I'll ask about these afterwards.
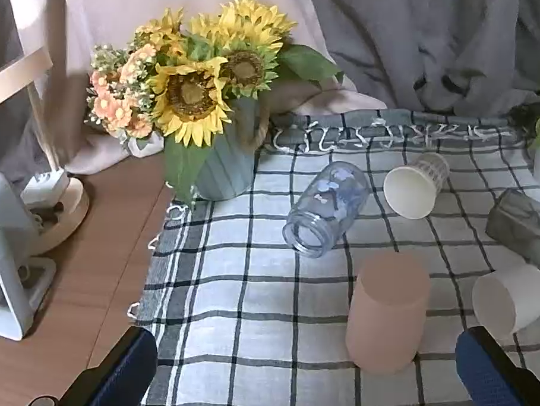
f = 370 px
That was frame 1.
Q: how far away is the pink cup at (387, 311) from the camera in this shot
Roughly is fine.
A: 26 centimeters.
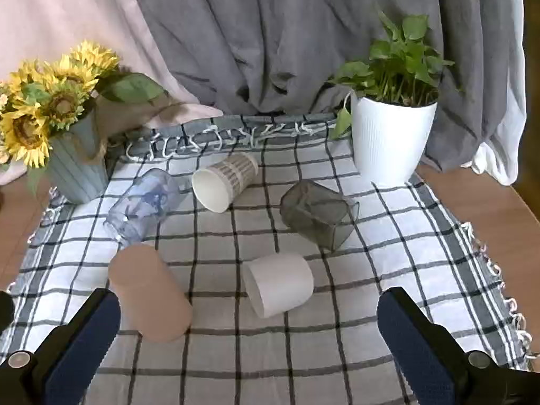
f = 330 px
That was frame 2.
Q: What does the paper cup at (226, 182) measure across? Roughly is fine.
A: 6 centimeters.
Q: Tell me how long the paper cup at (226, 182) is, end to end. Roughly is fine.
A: 11 centimeters.
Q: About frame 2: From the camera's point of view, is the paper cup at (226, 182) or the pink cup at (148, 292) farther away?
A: The paper cup.
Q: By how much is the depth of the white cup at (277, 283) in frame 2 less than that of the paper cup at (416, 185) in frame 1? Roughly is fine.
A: 12 centimeters.
